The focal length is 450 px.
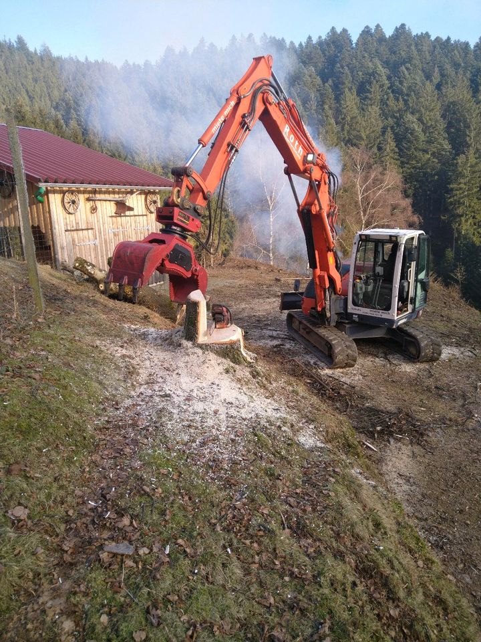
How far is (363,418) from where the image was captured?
6461mm

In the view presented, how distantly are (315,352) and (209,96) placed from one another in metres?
65.9

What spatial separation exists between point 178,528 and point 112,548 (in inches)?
21.4

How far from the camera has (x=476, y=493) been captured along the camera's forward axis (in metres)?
4.96

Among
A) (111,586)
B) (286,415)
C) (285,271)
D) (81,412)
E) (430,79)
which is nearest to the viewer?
(111,586)

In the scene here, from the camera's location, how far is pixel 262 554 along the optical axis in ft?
11.6

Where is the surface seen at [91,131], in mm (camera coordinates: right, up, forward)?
(-19652, 24928, 59375)

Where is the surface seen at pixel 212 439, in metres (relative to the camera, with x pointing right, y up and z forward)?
(-0.30, -1.27, 4.81)

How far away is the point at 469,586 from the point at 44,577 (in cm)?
340

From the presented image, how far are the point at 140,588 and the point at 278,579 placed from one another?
3.34 feet

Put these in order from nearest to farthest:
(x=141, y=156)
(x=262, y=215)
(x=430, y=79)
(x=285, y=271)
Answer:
(x=285, y=271)
(x=262, y=215)
(x=141, y=156)
(x=430, y=79)

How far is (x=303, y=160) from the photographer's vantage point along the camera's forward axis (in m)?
8.38

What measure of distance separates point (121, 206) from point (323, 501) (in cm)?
1247

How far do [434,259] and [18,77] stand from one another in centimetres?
7804

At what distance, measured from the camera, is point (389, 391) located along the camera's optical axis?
7.43 metres

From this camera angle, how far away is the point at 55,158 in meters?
14.3

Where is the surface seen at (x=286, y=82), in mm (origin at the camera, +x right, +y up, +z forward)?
(6324, 32914, 62344)

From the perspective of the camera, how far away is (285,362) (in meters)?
8.20

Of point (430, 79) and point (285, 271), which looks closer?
point (285, 271)

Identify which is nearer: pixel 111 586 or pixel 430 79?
pixel 111 586

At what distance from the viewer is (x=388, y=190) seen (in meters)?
30.1

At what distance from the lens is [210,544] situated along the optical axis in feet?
11.6

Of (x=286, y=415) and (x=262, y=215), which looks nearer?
(x=286, y=415)
